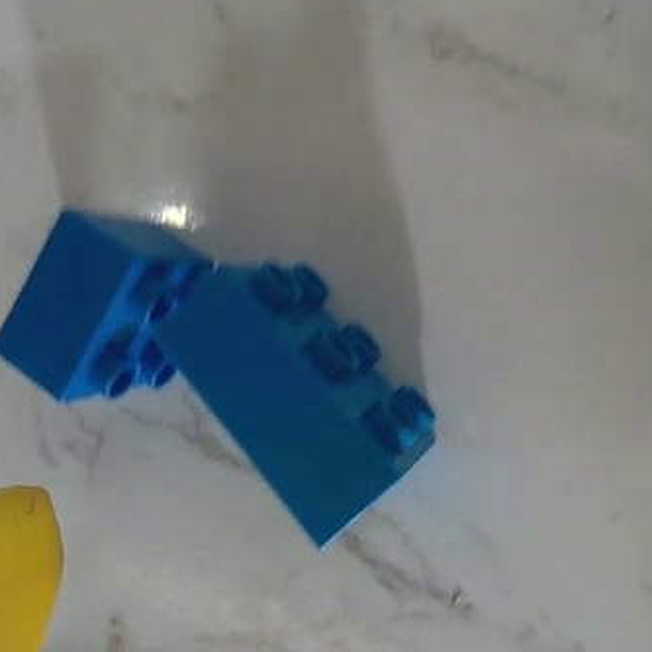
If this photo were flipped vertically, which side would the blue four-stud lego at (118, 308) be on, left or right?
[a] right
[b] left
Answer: [b]
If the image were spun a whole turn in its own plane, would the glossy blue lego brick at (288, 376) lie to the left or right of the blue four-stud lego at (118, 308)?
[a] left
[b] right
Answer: [b]
